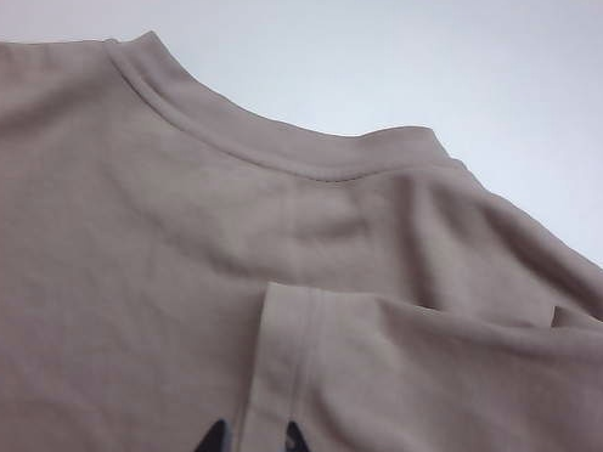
> What is the remaining forward travel for the fingers to reach the collar at (274, 143)? Tell me briefly.
Approx. 20.2 cm.
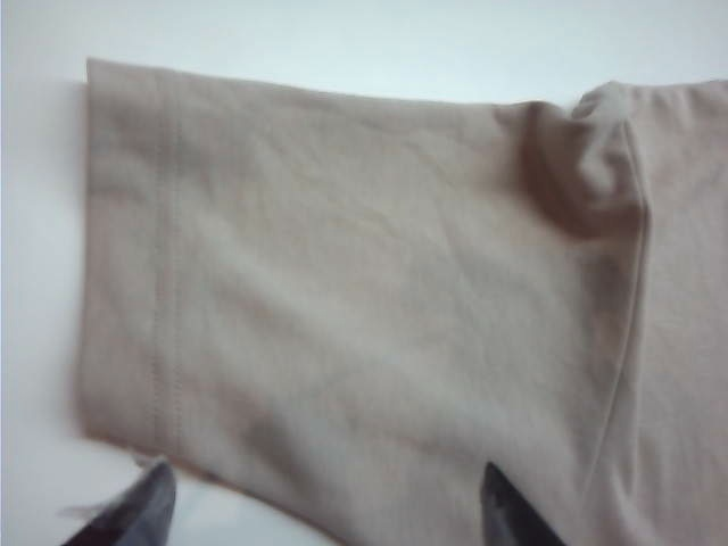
> What is the remaining forward travel for the fingers to reach the flat sleeve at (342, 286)? Tell me briefly.
Approx. 9.9 cm.
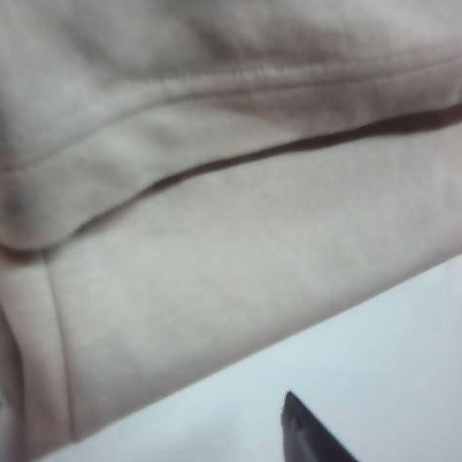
> What is the remaining forward travel for the fingers to reach the stitched hem at (39, 338)? Tell me briefly.
Approx. 1.5 cm.
